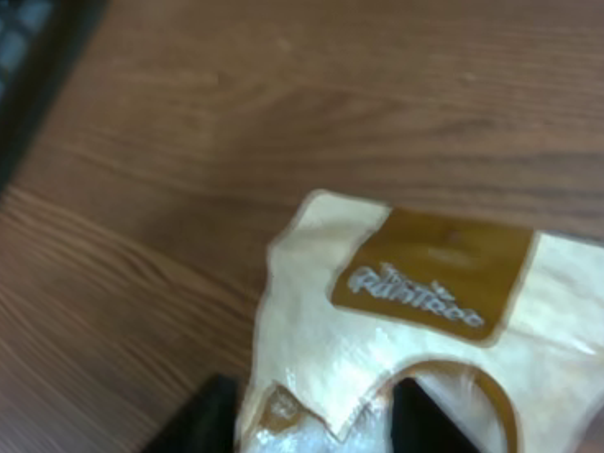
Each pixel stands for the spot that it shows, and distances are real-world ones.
how far the spot at (23, 368) from the spot at (547, 178)
About 0.320 m
Does the gap between the lens and the spot at (23, 368) exceed 0.2 m? (yes/no)
Yes
How far is the spot at (547, 178) from where the picture was taken?
About 0.232 m
How far apart are the spot at (69, 25) and the spot at (69, 296) in real space, point to point?
About 0.240 m
The spot at (99, 340) and the spot at (243, 135): distance?
About 0.148 m
I want to know how far the spot at (81, 110) is from the camera.
About 0.417 m
